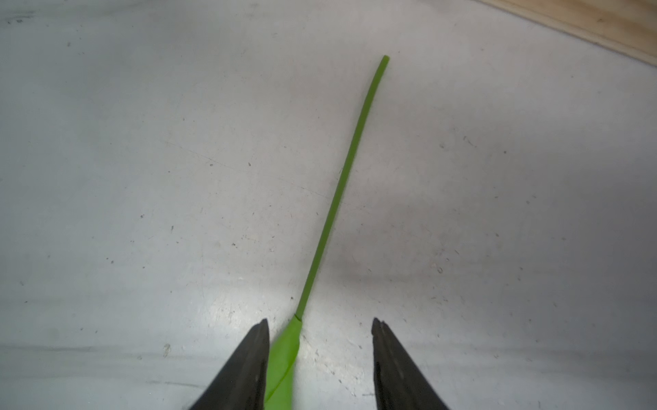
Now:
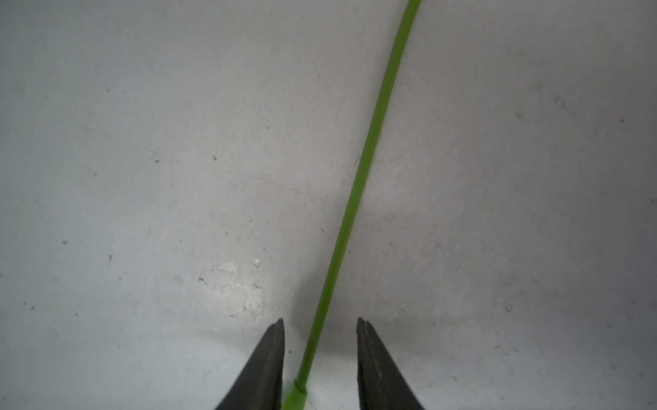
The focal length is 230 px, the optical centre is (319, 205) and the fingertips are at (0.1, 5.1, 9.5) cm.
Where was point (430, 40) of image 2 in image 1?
[387, 100]
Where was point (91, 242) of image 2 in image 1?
[160, 217]
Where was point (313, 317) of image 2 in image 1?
[307, 274]
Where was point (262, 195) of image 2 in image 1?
[279, 189]
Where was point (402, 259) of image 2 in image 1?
[369, 235]
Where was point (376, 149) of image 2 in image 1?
[353, 163]
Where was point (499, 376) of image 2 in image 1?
[435, 319]
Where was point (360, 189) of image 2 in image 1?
[342, 188]
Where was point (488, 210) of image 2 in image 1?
[424, 204]
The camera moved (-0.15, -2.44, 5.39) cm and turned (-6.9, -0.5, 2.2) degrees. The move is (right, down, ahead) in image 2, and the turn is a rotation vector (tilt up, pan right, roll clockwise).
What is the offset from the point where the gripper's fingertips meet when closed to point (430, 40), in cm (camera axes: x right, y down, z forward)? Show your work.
Match in image 1: (387, 100)
Lens distortion: small
Corrected for the turn = (387, 100) rotated by (6.9, 0.5, -2.2) degrees = (389, 61)
Shift in x = 389 - 430 = -41 px
Pixels from centre = 389 - 319 = 70 px
Depth = (focal length × move right - pixels from centre × move ahead) / shift = (230 × (-0.15) - 70 × 5.39) / (-41) = (-34.5 - 377.3) / (-41) = -411.8 / (-41) = 10.0 cm
Right of the camera ≈ 4.9 cm
Down from the camera ≈ -6.7 cm
Offset = (right, down, depth) - fingertips = (4.9, -6.7, 10.0) - (0.1, 5.1, 9.5) = (4.8, -11.8, 0.5) cm
If I closed now, would that point be between the fingertips? no
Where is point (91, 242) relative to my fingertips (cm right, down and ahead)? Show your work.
Match in image 1: (160, 217)
Lens distortion: small
Corrected for the turn = (160, 217) rotated by (6.9, 0.5, -2.2) degrees = (163, 195)
Shift in x = 163 - 91 = 72 px
Pixels from centre = 163 - 319 = -156 px
Depth = (focal length × move right - pixels from centre × move ahead) / shift = (230 × (-0.15) - (-156) × 5.39) / 72 = (-34.5 - (-840.84)) / 72 = 806.34 / 72 = 11.2 cm
Right of the camera = (x - centre x) × depth / focal length = (91 - 319) × 11.2 / 230 = -11.1 cm
Down from the camera = (y - centre y) × depth / focal length = (242 - 205) × 11.2 / 230 = 1.8 cm
Offset = (right, down, depth) - fingertips = (-11.1, 1.8, 11.2) - (0.1, 5.1, 9.5) = (-11.2, -3.3, 1.7) cm
If I closed now, would that point be between the fingertips? no
